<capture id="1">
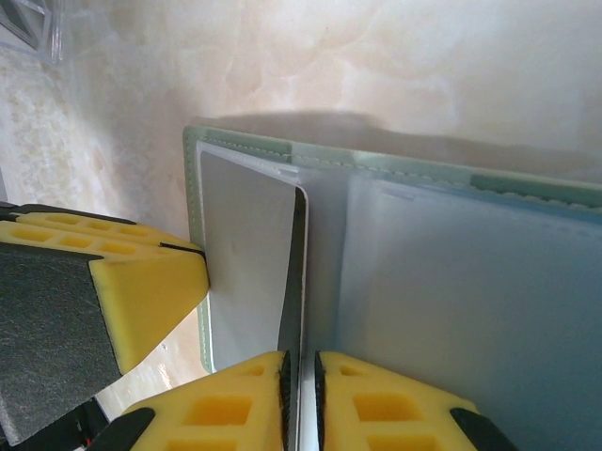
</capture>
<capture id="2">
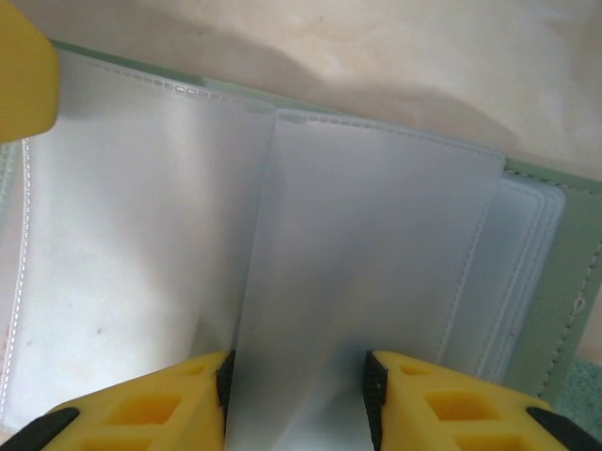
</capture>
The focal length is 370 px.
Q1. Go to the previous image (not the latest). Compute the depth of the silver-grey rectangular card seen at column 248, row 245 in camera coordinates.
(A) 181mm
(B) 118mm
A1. (B)

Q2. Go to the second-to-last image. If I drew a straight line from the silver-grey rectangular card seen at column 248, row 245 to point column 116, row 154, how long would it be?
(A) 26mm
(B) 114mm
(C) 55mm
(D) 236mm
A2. (B)

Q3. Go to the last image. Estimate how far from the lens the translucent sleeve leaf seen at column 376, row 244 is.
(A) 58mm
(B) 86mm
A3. (B)

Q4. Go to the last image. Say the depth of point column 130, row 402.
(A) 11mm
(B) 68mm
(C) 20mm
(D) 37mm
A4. (B)

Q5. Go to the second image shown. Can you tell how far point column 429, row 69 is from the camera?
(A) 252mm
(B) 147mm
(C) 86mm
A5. (C)

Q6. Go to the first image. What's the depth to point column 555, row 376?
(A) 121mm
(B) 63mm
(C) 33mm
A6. (B)

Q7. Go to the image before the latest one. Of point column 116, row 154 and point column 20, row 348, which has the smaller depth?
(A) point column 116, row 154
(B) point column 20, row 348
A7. (B)

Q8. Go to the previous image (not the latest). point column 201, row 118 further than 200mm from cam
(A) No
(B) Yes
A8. (A)

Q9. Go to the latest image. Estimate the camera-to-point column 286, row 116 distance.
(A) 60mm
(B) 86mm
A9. (B)

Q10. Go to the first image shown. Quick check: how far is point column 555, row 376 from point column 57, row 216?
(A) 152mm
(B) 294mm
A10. (A)

